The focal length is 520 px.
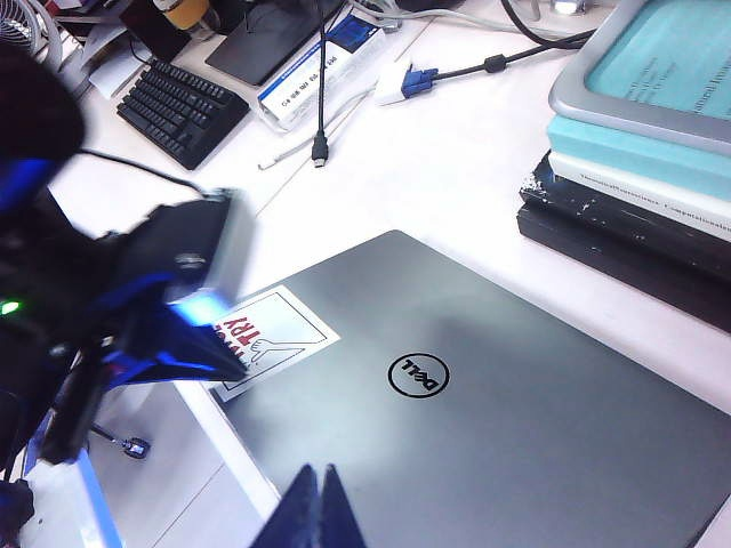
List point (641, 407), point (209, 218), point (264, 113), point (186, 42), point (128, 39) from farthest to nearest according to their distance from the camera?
point (128, 39), point (186, 42), point (264, 113), point (641, 407), point (209, 218)

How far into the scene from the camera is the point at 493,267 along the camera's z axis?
44.6 cm

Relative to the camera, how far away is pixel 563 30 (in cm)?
55.7

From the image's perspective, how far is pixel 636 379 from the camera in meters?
0.331

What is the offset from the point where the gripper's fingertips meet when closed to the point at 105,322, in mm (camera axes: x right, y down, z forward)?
(-124, -12, 165)

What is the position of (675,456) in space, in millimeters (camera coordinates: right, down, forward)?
(171, 104, 294)

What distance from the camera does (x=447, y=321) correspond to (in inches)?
15.32

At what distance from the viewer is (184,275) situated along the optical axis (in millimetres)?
228

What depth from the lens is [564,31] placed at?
55.5cm

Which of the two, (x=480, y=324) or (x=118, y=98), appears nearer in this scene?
(x=480, y=324)

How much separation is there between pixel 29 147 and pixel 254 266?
0.414m

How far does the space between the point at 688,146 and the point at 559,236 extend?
115 mm

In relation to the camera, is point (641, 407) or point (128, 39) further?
point (128, 39)

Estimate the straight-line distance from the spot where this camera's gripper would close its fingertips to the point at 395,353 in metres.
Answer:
0.271

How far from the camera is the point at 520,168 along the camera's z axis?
490 millimetres

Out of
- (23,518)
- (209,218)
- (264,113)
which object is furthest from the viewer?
(264,113)

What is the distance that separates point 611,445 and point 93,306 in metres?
0.290

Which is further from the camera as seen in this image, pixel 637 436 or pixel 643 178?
pixel 643 178

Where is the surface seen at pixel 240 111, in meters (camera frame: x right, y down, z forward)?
(-0.200, -0.245, 0.794)

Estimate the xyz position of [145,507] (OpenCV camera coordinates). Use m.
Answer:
(-0.643, 0.668, 1.483)

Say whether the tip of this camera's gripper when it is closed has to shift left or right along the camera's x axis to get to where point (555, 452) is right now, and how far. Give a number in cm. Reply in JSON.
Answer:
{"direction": "right", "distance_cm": 11.4}

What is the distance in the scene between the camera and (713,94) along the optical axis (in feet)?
1.045

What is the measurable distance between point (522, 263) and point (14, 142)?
0.358 m

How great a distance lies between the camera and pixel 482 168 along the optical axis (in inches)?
20.16

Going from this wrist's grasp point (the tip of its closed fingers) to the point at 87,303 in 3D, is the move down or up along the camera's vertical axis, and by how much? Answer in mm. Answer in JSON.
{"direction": "up", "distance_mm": 22}

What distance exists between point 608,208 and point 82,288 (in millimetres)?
334

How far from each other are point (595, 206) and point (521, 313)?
9.4cm
